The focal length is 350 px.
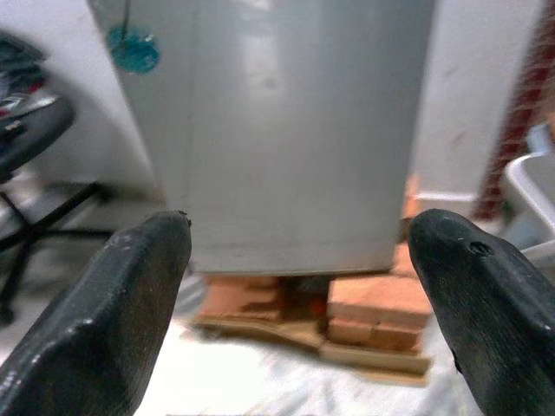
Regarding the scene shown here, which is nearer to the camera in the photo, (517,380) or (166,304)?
(517,380)

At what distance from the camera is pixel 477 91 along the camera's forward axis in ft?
2.988

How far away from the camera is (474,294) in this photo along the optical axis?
0.071 meters

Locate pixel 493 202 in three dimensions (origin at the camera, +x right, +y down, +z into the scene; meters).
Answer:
(0.653, -0.019, 1.076)

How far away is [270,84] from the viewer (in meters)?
0.532

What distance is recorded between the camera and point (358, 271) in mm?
802

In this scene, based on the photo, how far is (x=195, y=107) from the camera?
1.871 ft

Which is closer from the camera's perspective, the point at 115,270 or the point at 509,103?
the point at 115,270

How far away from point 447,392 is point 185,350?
0.632 m

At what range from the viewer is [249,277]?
3.075 ft

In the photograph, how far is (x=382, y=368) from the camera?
821 mm

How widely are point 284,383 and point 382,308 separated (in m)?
0.297

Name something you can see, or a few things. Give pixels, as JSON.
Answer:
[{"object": "grey fridge", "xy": [287, 130]}]

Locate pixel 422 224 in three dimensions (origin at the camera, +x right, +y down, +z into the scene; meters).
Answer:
(0.038, 0.004, 0.094)

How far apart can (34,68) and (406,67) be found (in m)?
0.993

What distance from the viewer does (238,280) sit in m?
0.946

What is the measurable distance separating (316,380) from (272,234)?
0.371m

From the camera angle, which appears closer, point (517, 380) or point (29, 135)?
point (517, 380)
